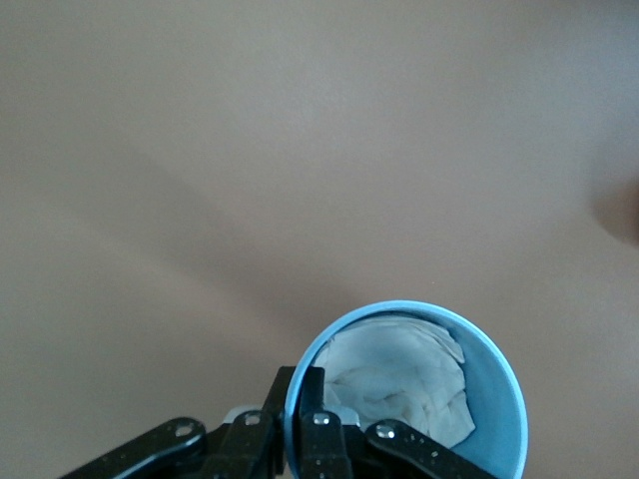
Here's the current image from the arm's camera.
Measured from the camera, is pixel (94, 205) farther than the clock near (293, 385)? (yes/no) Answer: no clock in view
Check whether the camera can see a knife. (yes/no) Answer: no
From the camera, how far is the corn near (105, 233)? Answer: not found
